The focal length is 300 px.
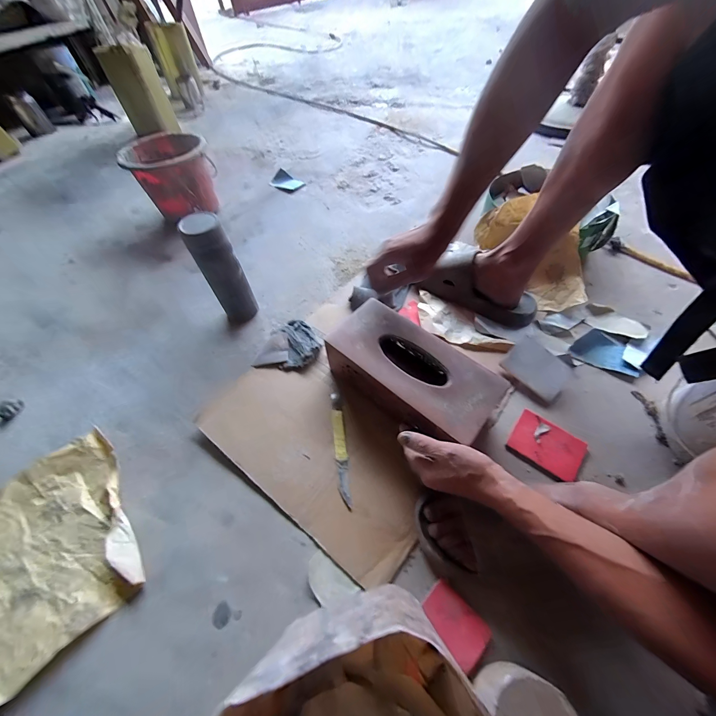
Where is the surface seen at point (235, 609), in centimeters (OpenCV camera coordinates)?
(-15.4, 31.7, 37.8)

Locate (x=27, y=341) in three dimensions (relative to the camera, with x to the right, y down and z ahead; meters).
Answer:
(-0.682, -0.035, 0.622)

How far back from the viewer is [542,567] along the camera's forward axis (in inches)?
13.59

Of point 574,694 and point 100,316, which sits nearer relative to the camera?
point 574,694

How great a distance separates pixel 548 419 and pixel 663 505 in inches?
11.71

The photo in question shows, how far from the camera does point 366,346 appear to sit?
47.2 centimetres

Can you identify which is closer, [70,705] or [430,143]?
[70,705]

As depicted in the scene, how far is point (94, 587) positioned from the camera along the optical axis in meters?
0.393

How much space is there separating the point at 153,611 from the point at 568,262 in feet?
2.936

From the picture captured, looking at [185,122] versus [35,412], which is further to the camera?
[185,122]

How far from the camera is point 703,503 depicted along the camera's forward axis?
0.172 meters

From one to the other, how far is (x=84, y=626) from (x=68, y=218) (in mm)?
1007

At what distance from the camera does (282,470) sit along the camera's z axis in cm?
45.9

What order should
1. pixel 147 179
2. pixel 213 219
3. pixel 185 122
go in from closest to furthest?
1. pixel 213 219
2. pixel 147 179
3. pixel 185 122

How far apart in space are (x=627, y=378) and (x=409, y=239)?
1.506 feet

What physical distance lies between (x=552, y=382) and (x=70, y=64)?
2095mm

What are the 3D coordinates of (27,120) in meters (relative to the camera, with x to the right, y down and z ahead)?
(-1.329, -0.954, 1.212)

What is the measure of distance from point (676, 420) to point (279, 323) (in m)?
0.693

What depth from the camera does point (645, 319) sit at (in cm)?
60.3

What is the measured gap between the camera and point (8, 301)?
68.5cm

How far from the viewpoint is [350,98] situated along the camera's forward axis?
1411mm

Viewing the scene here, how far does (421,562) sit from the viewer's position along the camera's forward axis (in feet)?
1.303

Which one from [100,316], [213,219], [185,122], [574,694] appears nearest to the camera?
[574,694]
